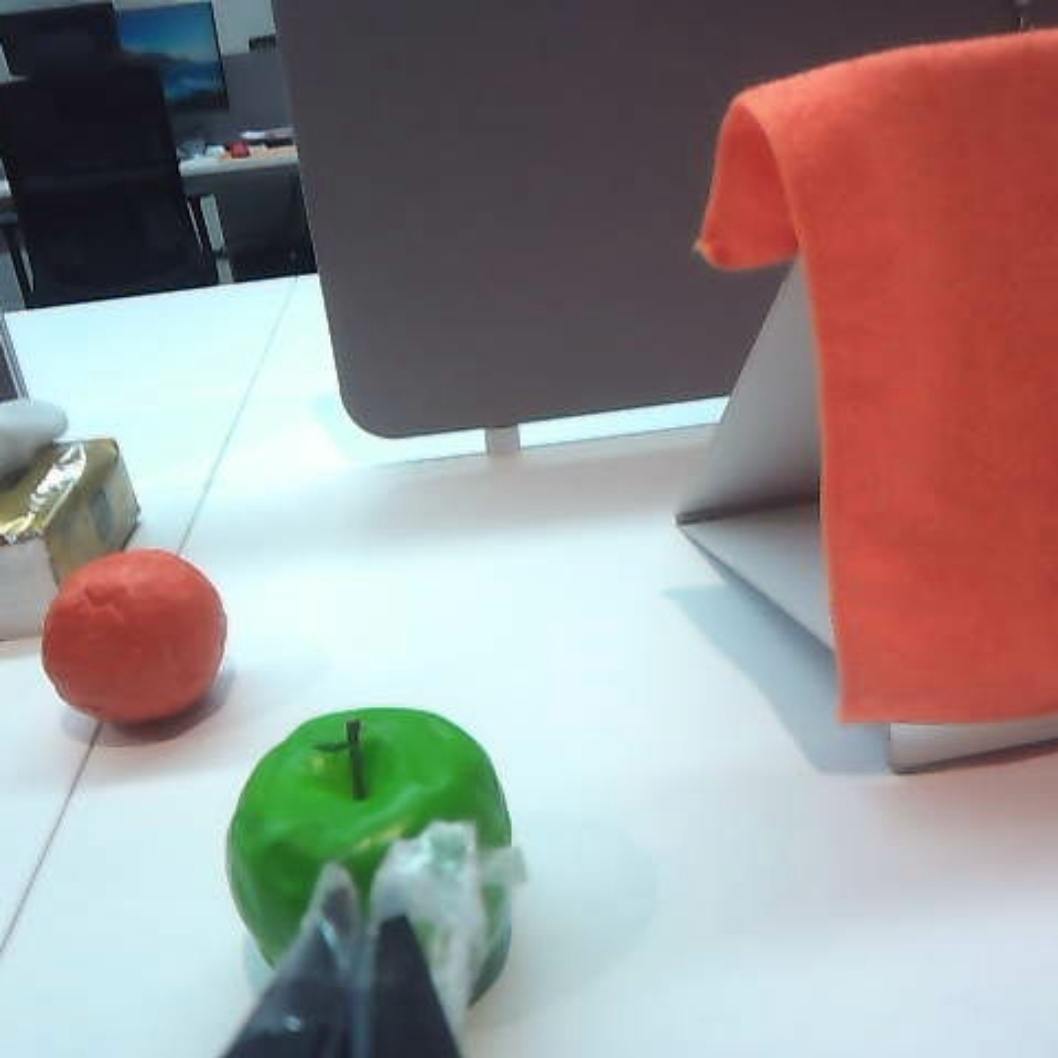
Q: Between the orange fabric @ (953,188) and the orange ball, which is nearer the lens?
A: orange fabric
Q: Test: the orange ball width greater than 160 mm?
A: No
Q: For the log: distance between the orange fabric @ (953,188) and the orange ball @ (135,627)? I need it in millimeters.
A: 322
